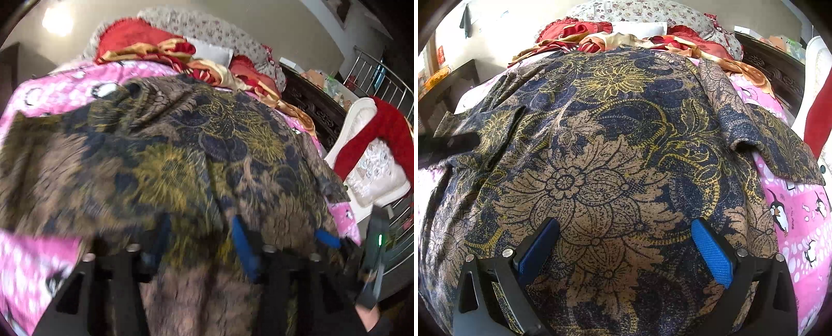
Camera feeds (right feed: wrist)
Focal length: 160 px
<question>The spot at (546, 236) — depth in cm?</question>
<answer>8.2 cm</answer>
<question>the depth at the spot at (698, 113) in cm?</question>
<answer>15.7 cm</answer>
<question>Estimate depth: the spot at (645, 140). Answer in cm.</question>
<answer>13.9 cm</answer>
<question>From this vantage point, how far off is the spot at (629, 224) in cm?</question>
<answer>10.2 cm</answer>
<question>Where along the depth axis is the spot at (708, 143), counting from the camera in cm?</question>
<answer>13.7 cm</answer>
